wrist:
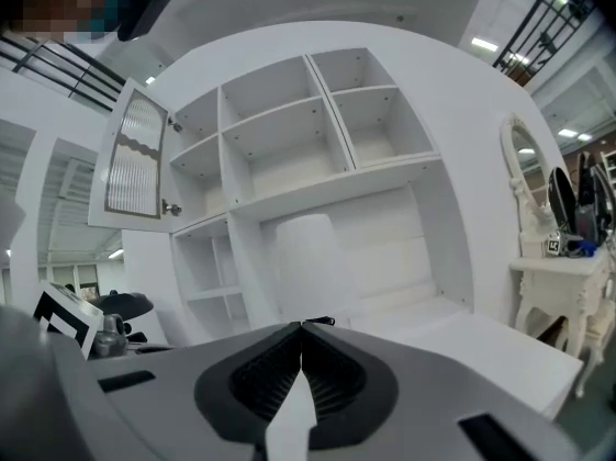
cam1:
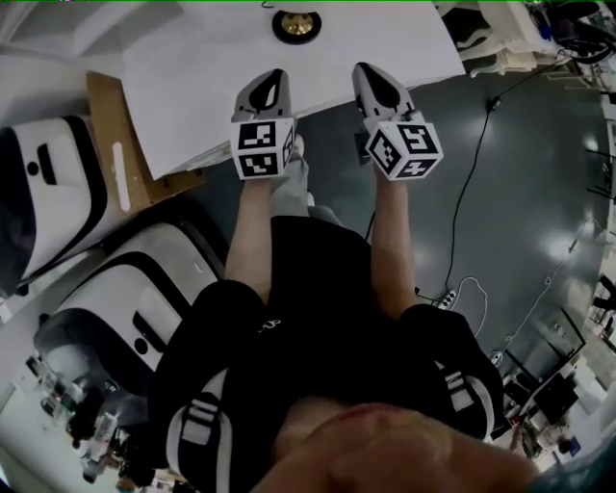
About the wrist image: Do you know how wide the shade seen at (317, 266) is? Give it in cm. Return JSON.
{"value_cm": 13.1}
